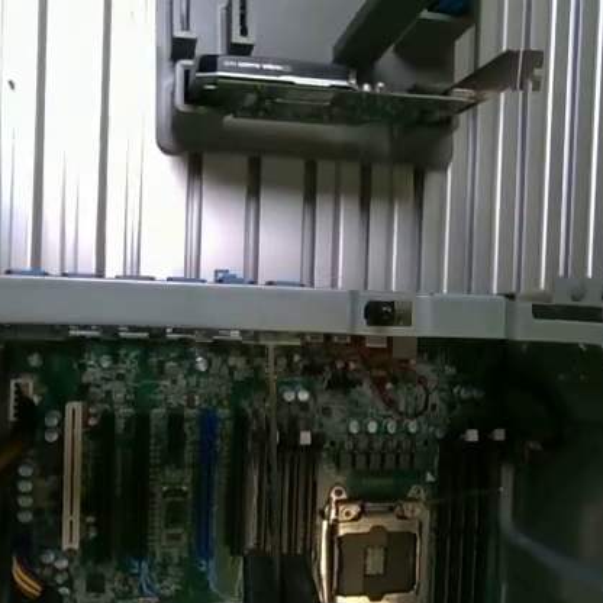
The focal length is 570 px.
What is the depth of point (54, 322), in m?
0.196
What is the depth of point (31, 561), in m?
0.338
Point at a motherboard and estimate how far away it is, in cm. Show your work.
Location: (141, 493)
Edges: (9, 493), (438, 475)
Apparent size = √((438 − 9)² + (493 − 475)²) = 429 px
Physical size ≈ 27.7 cm
Depth = focal length × physical size ÷ apparent size = 570 × 27.7 ÷ 429 = 36.8 cm
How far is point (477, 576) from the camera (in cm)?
39.4
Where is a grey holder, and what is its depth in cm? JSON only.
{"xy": [199, 29], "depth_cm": 36.3}
